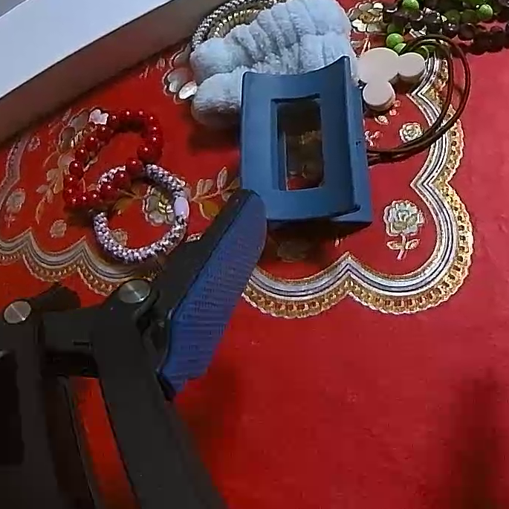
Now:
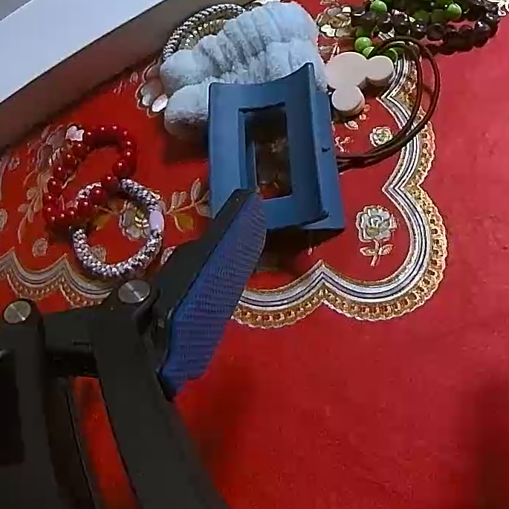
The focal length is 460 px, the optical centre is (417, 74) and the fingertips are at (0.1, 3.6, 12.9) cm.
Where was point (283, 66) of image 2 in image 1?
[317, 59]
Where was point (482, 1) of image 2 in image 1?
out of view
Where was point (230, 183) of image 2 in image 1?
[260, 173]
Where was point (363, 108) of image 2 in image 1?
[394, 104]
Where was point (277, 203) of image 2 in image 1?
[304, 195]
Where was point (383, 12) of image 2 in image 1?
[415, 9]
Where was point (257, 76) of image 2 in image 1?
[290, 67]
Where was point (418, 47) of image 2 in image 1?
[450, 45]
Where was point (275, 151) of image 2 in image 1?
[303, 143]
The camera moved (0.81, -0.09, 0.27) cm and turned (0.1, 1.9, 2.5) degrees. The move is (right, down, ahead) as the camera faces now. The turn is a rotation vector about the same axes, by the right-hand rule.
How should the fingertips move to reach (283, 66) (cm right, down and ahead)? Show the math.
Match in image 1: (317, 59)
Lens distortion: too large to triangulate
Depth ≈ 20.3 cm
Right of the camera ≈ -6.1 cm
Down from the camera ≈ -0.4 cm
From the fingertips = (right, down, depth) - fingertips = (-6.1, -0.4, 20.3) - (0.1, 3.6, 12.9) = (-6.2, -4.0, 7.4) cm
Between the fingers? no
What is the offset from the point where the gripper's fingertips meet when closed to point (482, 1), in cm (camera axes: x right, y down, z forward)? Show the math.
Match in image 1: out of view, so can't triangulate
Depth ≈ 26.9 cm
Right of the camera = (x - centre x) · depth / focal length = (482 - 417) · 26.9 / 460 = 3.8 cm
Down from the camera = (y - centre y) · depth / focal length = (1 - 74) · 26.9 / 460 = -4.3 cm
From the fingertips = (right, down, depth) - fingertips = (3.8, -4.3, 26.9) - (0.1, 3.6, 12.9) = (3.7, -7.9, 14.0) cm
Between the fingers? no
